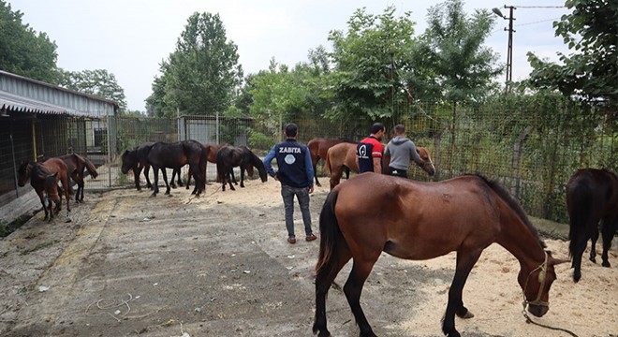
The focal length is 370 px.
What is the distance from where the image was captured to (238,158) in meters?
10.4

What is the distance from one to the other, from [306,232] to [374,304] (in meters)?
2.26

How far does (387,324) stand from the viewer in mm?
3486

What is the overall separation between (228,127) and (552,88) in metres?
10.9

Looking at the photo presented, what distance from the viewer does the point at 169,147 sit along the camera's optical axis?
980cm

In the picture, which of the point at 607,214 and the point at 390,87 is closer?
the point at 607,214

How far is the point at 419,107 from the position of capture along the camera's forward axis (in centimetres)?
903

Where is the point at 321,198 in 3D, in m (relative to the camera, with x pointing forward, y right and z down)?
(9.40, 0.32, 0.77)

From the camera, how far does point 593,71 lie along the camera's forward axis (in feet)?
16.9

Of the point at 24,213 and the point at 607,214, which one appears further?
the point at 24,213

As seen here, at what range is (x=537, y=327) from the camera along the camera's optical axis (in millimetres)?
3354

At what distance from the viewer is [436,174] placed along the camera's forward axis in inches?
338

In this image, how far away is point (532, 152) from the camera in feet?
21.6

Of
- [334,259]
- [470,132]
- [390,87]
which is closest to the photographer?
[334,259]

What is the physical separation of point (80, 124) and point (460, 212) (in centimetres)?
1281

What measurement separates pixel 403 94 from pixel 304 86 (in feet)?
16.4

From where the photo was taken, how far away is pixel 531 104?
6.48 meters

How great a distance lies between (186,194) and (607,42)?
9102 millimetres

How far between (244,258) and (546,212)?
5.19 meters

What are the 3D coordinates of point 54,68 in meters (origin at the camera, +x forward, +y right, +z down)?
(41.84, -28.65, -11.24)

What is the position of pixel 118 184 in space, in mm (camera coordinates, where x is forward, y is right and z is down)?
(10891, -5589, 481)

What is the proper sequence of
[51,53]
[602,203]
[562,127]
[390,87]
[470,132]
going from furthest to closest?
[51,53] → [390,87] → [470,132] → [562,127] → [602,203]
